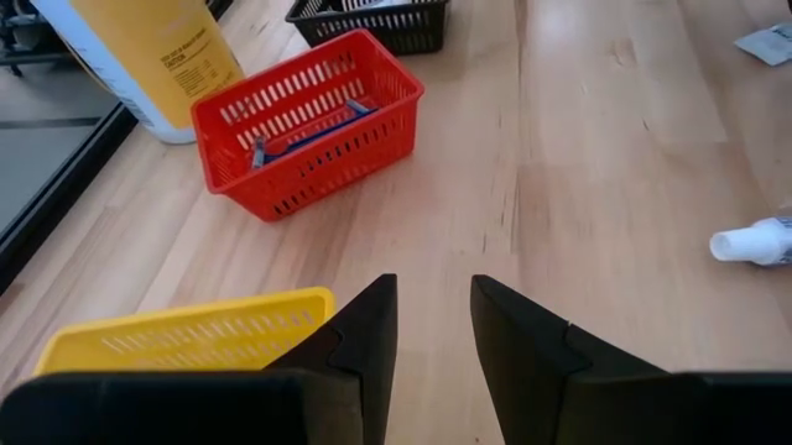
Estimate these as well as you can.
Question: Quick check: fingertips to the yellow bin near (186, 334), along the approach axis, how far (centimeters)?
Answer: About 7.6 centimeters.

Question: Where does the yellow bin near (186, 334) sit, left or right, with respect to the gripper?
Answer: Left.

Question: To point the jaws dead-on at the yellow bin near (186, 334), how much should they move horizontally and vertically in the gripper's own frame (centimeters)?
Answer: Left: 12.0 centimeters, down: 6.7 centimeters.

